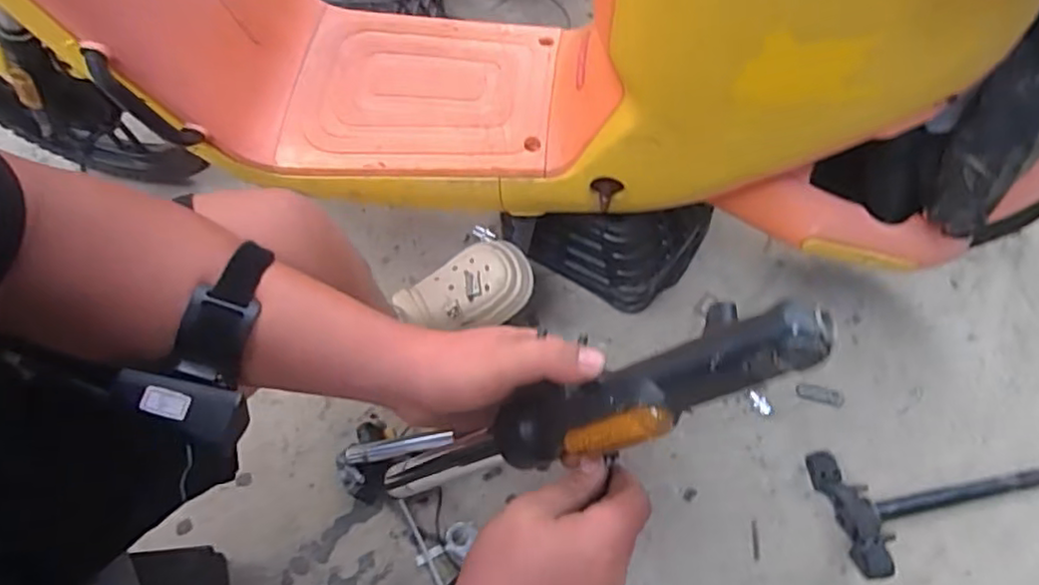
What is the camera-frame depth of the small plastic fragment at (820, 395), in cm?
97.4
